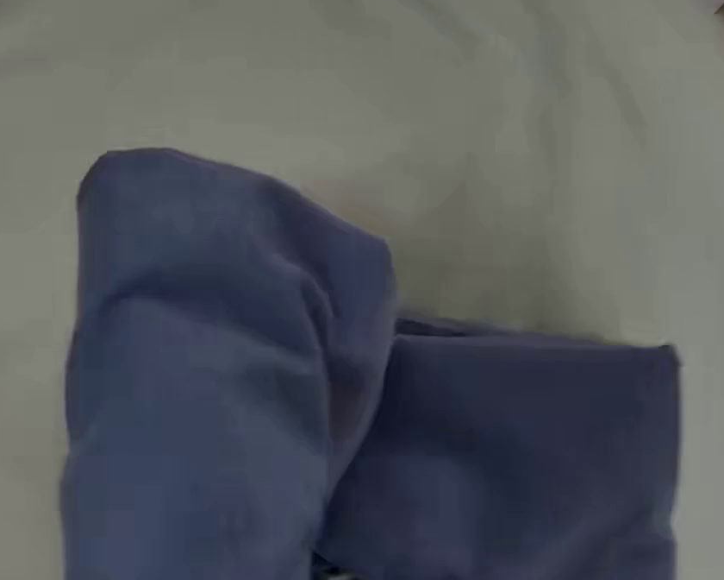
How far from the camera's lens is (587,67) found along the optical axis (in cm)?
32.5

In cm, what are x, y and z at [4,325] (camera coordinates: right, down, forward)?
(-10.8, 0.9, 12.2)

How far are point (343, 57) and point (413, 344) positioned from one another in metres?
0.142

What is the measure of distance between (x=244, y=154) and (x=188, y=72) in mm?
50

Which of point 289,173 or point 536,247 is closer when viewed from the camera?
point 289,173

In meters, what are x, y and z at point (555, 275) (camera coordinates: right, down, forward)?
(0.087, -0.008, 0.213)

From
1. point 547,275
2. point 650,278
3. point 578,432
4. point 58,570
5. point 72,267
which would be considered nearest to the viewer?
point 58,570

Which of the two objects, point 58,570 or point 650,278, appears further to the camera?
point 650,278

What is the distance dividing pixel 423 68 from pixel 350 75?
46 millimetres

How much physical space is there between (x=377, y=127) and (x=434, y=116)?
3.5 centimetres

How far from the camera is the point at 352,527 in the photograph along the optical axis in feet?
0.462

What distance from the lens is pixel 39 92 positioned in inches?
6.26

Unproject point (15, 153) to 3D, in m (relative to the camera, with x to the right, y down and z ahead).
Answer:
(-0.123, -0.055, 0.145)

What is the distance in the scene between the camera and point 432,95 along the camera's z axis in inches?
9.19

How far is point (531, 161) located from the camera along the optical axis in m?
0.241

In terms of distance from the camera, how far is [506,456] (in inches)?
6.54

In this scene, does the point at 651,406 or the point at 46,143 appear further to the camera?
the point at 651,406

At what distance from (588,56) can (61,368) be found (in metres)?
0.397

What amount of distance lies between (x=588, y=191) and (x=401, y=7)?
0.144m

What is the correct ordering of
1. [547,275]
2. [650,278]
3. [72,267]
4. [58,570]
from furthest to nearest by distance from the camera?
[650,278]
[547,275]
[72,267]
[58,570]

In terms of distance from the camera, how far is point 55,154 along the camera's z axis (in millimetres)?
151

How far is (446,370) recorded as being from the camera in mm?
168

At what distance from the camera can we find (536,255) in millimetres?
213
